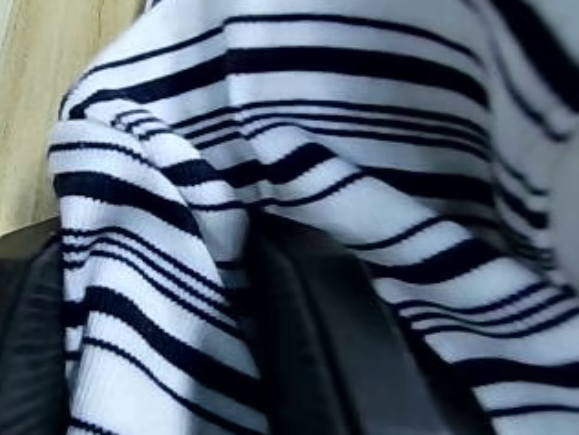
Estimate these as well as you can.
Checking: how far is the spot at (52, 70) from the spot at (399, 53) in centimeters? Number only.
7.6
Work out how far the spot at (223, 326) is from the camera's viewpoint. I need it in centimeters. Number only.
8.3
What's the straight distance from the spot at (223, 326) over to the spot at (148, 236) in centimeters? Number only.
1.7
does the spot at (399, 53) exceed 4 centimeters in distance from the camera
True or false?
true
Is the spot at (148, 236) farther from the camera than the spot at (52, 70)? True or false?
false
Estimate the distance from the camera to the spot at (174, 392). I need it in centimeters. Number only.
7.5
